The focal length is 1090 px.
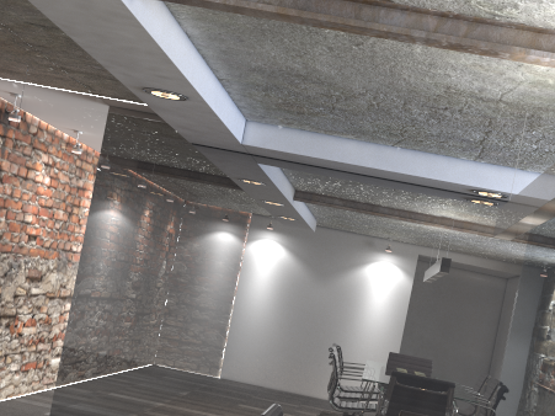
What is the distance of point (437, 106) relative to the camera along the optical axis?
471 cm

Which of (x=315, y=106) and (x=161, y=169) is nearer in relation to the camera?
(x=315, y=106)

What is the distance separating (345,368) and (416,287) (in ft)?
2.08

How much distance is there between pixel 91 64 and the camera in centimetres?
537

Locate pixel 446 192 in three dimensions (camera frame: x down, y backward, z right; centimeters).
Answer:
(-9, -643, 99)

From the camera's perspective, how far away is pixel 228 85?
5.20 metres

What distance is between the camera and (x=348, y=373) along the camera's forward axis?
638cm

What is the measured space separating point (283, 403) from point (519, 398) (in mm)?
1375

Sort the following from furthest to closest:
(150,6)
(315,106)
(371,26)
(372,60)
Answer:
1. (315,106)
2. (372,60)
3. (150,6)
4. (371,26)

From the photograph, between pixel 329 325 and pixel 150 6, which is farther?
pixel 329 325

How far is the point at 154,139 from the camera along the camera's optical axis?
21.7ft

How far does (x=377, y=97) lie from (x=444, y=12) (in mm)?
1512

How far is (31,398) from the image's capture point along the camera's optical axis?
611cm

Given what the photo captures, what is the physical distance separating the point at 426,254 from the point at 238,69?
2.13 m

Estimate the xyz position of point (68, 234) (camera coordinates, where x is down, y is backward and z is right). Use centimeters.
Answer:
(15, -628, -120)

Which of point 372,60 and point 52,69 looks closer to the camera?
point 372,60

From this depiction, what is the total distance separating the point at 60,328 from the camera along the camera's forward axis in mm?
6447

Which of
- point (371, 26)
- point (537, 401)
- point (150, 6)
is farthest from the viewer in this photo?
point (537, 401)

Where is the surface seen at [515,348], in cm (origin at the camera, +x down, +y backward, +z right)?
(82, -628, 137)

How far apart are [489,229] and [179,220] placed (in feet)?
6.02

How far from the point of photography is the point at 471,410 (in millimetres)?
6295

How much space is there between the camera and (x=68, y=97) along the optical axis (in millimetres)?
5859

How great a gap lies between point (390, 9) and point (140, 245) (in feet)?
11.6
